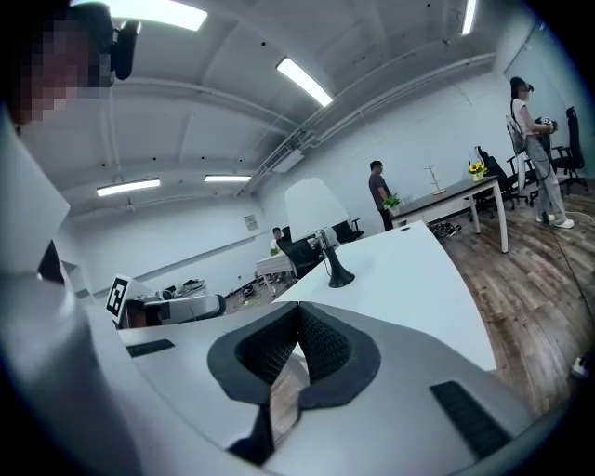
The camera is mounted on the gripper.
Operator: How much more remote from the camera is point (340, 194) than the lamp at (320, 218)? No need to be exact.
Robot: 3.1 meters.
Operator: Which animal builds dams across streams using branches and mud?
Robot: The beaver builds dams from branches and mud.
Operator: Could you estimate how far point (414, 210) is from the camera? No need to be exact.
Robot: 1.1 meters.
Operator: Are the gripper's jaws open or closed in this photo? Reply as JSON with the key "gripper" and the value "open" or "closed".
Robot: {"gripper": "closed"}
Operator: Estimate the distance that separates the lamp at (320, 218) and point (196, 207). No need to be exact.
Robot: 4.5 meters.
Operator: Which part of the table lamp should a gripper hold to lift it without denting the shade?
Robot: Its dark stem, below the shade.
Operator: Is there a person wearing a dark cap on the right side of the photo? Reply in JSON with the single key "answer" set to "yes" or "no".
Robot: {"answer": "yes"}
